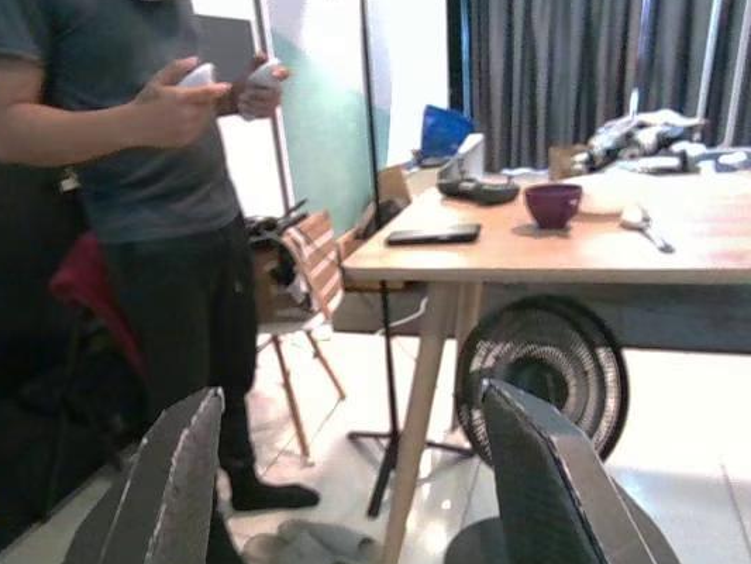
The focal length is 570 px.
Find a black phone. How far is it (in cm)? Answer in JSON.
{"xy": [467, 231], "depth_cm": 94.1}
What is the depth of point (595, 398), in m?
0.94
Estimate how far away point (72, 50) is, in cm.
81.8
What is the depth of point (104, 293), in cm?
104.1
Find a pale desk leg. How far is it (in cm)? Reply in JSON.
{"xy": [436, 322], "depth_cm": 95.3}
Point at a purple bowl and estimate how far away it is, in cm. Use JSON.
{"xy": [551, 203], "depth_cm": 90.7}
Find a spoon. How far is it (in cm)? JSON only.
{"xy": [633, 217], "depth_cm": 88.7}
